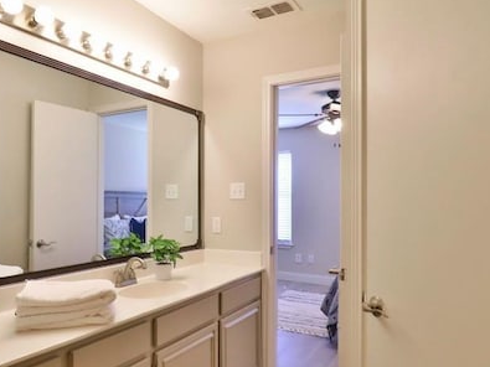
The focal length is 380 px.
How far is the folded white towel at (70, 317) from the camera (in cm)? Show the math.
Endpoints: (15, 325), (114, 313)
Actual span: about 35.9 cm
Span in the image = sqrt((114 - 15)^2 + (325 - 313)^2) = 100 px
Distance from the camera = focal length * actual span / span in the image = 380 * 35.9 / 100 = 136.4 cm
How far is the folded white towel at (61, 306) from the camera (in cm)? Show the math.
Endpoints: (16, 311), (114, 300)
Actual span: about 36.0 cm
Span in the image = sqrt((114 - 16)^2 + (311 - 300)^2) = 99 px
Distance from the camera = focal length * actual span / span in the image = 380 * 36.0 / 99 = 138.2 cm
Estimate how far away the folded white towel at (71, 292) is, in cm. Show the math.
Endpoints: (16, 295), (115, 291)
Actual span: about 37.0 cm
Span in the image = sqrt((115 - 16)^2 + (295 - 291)^2) = 99 px
Distance from the camera = focal length * actual span / span in the image = 380 * 37.0 / 99 = 142.0 cm
